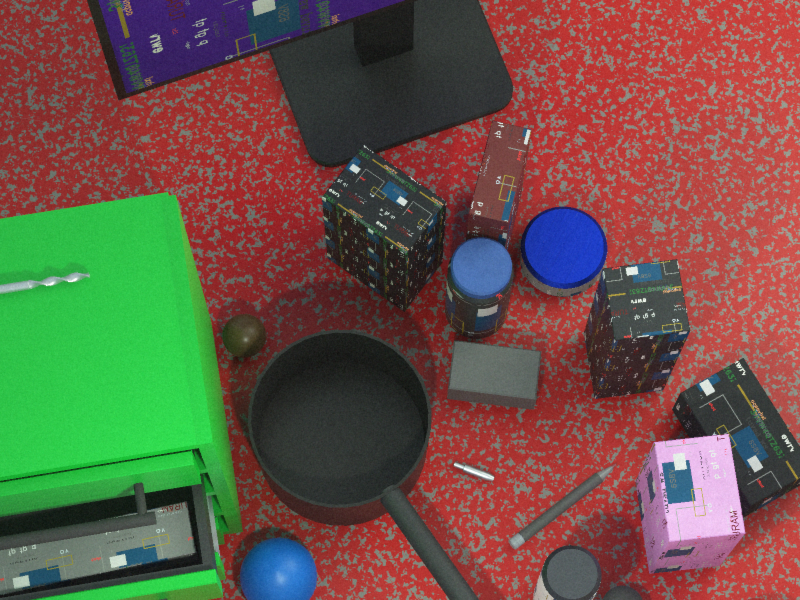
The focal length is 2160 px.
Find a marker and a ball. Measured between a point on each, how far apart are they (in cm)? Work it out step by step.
Marker: at (559, 508), depth ≈ 206.1 cm
Ball: at (244, 335), depth ≈ 207.9 cm
Difference across the image ≈ 34.3 cm
Depth difference = 207.9 − 206.1 = 1.8 cm
Distance = √(difference across the image² + depth difference²) = √(34.3² + 1.8²) = 34.3 cm
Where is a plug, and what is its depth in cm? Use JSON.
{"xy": [474, 471], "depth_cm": 207.4}
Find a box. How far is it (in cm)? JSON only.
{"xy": [689, 503], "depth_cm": 191.2}
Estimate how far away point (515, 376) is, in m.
2.069
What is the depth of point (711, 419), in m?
2.033
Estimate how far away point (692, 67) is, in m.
2.210
